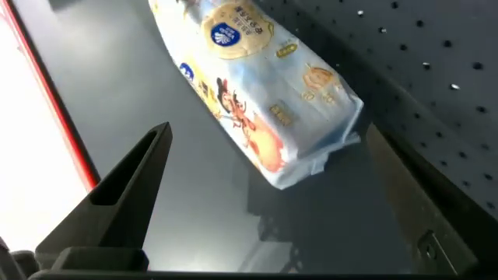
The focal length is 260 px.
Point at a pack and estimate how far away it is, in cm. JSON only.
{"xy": [257, 92], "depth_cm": 18.2}
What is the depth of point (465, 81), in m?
0.189
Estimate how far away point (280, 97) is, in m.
0.181
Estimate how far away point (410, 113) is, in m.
0.248
